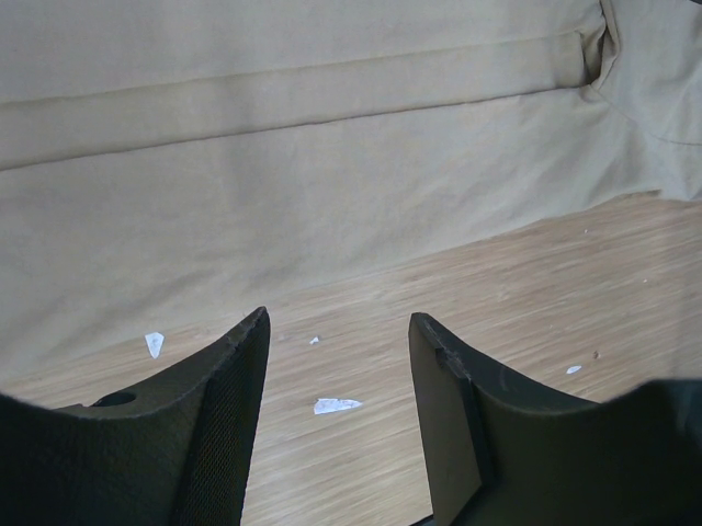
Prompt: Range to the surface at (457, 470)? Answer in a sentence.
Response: The distance between the lens and the surface at (457, 470) is 8.8 centimeters.

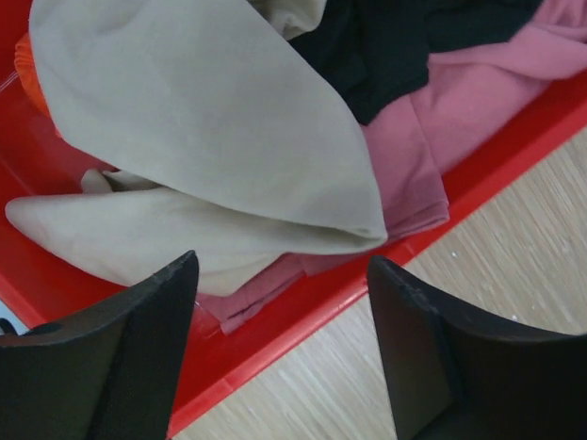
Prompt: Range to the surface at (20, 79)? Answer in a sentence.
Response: The distance between the lens and the surface at (20, 79) is 27.2 centimeters.

